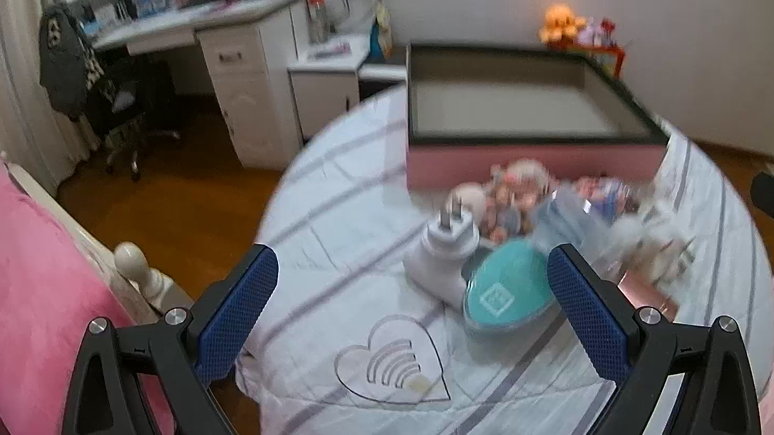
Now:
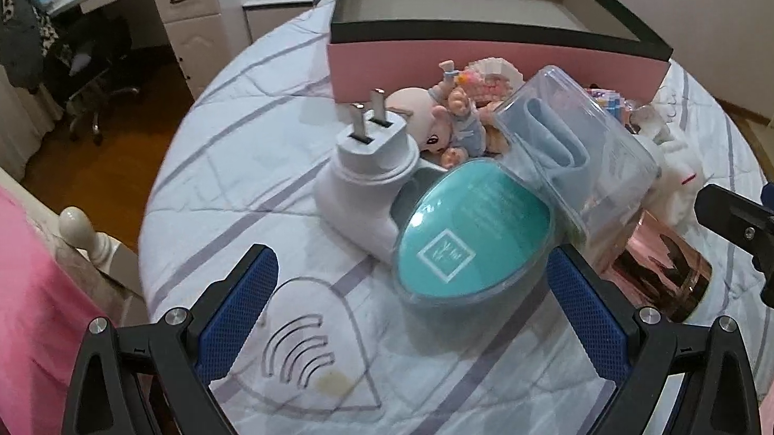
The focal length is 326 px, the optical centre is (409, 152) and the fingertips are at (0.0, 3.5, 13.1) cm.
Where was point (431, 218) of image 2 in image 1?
[487, 276]
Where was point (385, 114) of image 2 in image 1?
[460, 212]
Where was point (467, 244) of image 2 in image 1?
[510, 292]
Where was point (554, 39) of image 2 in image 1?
[573, 142]
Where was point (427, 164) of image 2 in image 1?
[483, 242]
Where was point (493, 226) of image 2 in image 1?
[525, 281]
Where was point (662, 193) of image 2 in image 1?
[645, 257]
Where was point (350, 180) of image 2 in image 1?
[435, 255]
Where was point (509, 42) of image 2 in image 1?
[539, 145]
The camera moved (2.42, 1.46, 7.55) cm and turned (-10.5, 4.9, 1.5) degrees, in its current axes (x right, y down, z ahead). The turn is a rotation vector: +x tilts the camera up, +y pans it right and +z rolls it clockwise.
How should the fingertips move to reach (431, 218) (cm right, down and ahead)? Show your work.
In image 1: (487, 276)
Lens distortion: too large to triangulate
Depth ≈ 12.2 cm
Right of the camera = (x - centre x) × depth / focal length = (431 - 409) × 12.2 / 326 = 0.8 cm
Down from the camera = (y - centre y) × depth / focal length = (218 - 152) × 12.2 / 326 = 2.5 cm
Offset = (right, down, depth) - fingertips = (0.8, 2.5, 12.2) - (0.0, 3.5, 13.1) = (0.8, -1.0, -0.9) cm
Between the fingers? maybe
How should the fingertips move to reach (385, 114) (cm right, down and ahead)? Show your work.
In image 1: (460, 212)
Lens distortion: small
Without the rotation = (460, 212) rotated by (10.5, -4.9, -1.5) degrees = (432, 150)
Shift in x = 432 - 385 = 47 px
Pixels from centre = 432 - 409 = 23 px
Depth = (focal length × move right - pixels from centre × move ahead) / shift = (326 × 2.42 - 23 × 7.55) / 47 = (788.92 - 173.65) / 47 = 615.27 / 47 = 13.1 cm
Right of the camera = (x - centre x) × depth / focal length = (385 - 409) × 13.1 / 326 = -1.0 cm
Down from the camera = (y - centre y) × depth / focal length = (114 - 152) × 13.1 / 326 = -1.5 cm
Offset = (right, down, depth) - fingertips = (-1.0, -1.5, 13.1) - (0.0, 3.5, 13.1) = (-1.0, -5.0, 0.0) cm
Between the fingers? no
